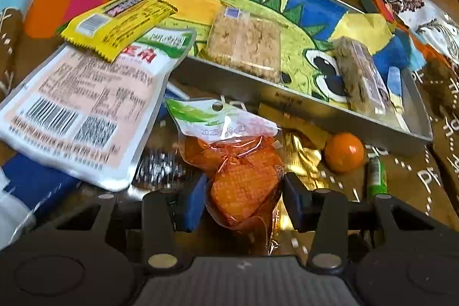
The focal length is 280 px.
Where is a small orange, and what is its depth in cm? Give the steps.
Position in the image: (344, 150)
Endpoints: (344, 132), (344, 172)
Size in the image = 172 - 132 = 40 px
Actual size ≈ 3.3 cm
Distance = focal length × actual size / size in the image = 280 × 3.3 / 40 = 23.1 cm
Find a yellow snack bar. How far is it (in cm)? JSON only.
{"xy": [109, 26], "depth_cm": 18.9}
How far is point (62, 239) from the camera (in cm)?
5.6
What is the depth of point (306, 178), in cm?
20.9
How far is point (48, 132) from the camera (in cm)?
13.1
